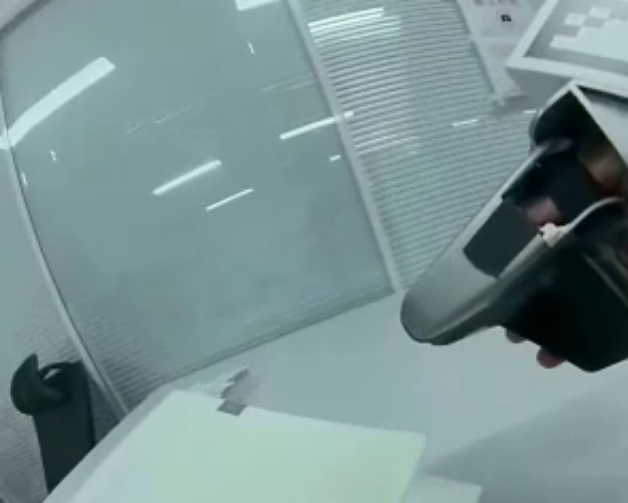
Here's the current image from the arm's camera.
<question>Would you say the surface at (x=386, y=203) is behind the surface at (x=556, y=467), depth-wise, from the camera's view?</question>
<answer>Yes</answer>
<question>What depth would a depth sensor at the camera report for the surface at (x=435, y=254)? Roughly is fine. Spell it out.</question>
<answer>Ninety-nine centimetres</answer>
<question>The surface at (x=331, y=310) is how far from the camera? Roughly is fine. Spell it out.</question>
<answer>One hundred centimetres</answer>
<question>does the surface at (x=222, y=263) exceed 42 centimetres in distance from the camera</question>
<answer>Yes</answer>
<question>Depth to the surface at (x=226, y=231), please. Roughly is fine. Spell it out.</question>
<answer>One hundred one centimetres</answer>
<question>What's the spatial distance between the surface at (x=331, y=310) and the surface at (x=226, y=231)? Roughly is fine. Spell it out.</question>
<answer>Forty centimetres</answer>
<question>Give the depth of the surface at (x=113, y=299) relative to the camera. Roughly is fine. Spell it out.</question>
<answer>One hundred two centimetres</answer>
